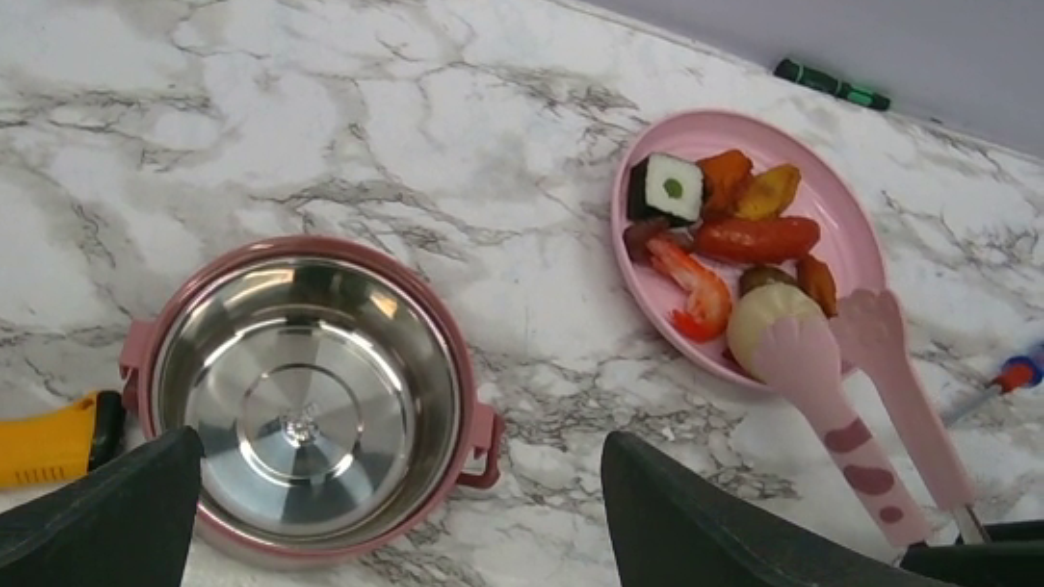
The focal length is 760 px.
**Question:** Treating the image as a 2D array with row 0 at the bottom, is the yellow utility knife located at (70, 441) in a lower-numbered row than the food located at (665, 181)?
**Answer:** Yes

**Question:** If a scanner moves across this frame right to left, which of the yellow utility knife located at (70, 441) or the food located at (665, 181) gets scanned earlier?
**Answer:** The food

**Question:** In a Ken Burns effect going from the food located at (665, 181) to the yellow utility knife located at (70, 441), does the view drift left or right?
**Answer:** Left

